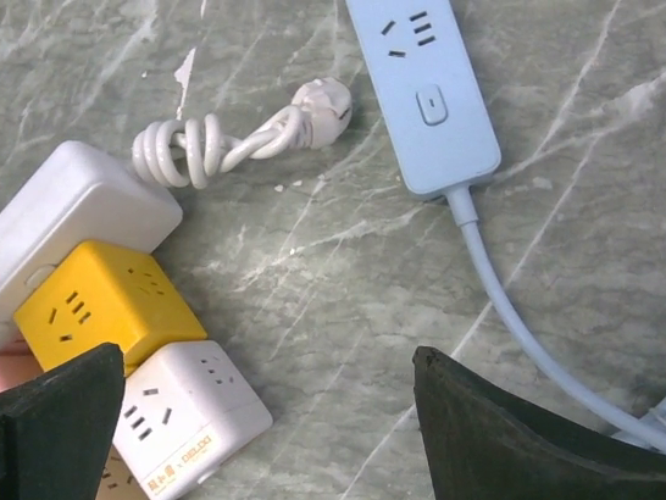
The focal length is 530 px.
<question>After turning the picture upside down, would the white plug at pixel x=195, y=414 end up nearer the bottom edge than the yellow cube plug at pixel x=106, y=299?
Options: no | yes</question>
<answer>no</answer>
<question>In a 180-degree rotated copy of this photo, is the gripper to the left of the yellow cube plug at pixel x=106, y=299?
Options: yes | no</question>
<answer>yes</answer>
